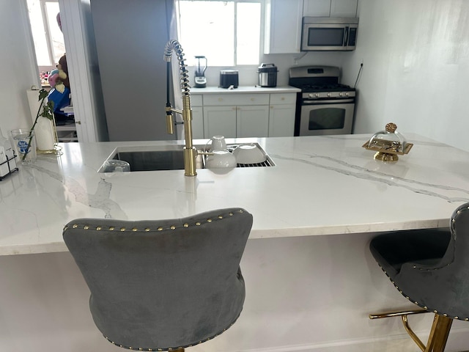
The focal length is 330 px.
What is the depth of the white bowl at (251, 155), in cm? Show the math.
Edges: (233, 154), (264, 152)
Real size ≈ 15.6 cm
Apparent size = √((264 - 233)² + (154 - 152)²) = 31 px
Depth = focal length × real size / apparent size = 330 × 15.6 / 31 = 166.1 cm
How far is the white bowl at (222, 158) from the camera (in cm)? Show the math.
Edges: (205, 160), (235, 159)
Real size ≈ 13.8 cm
Apparent size = √((235 - 205)² + (160 - 159)²) = 30 px
Depth = focal length × real size / apparent size = 330 × 13.8 / 30 = 151.8 cm
